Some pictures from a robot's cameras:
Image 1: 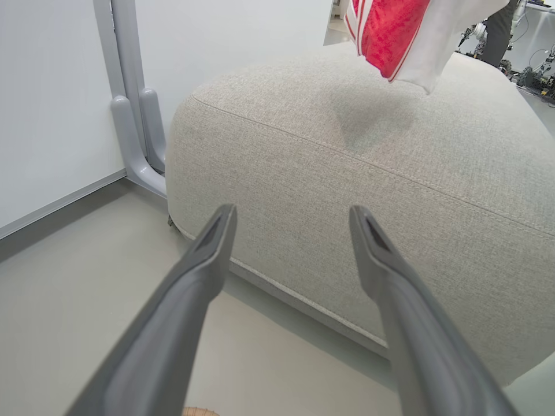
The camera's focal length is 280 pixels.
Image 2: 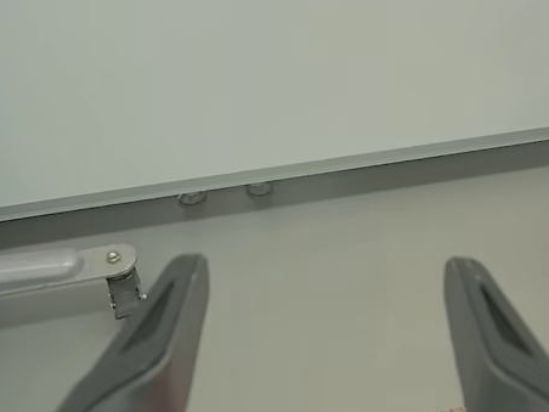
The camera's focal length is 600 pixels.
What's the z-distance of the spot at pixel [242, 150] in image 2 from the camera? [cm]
70.9 cm
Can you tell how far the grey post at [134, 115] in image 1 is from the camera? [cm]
58.8 cm
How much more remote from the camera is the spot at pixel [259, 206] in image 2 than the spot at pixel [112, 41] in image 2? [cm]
19.1 cm
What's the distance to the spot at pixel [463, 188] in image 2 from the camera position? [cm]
78.9 cm
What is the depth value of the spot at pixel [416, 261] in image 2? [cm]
69.4 cm
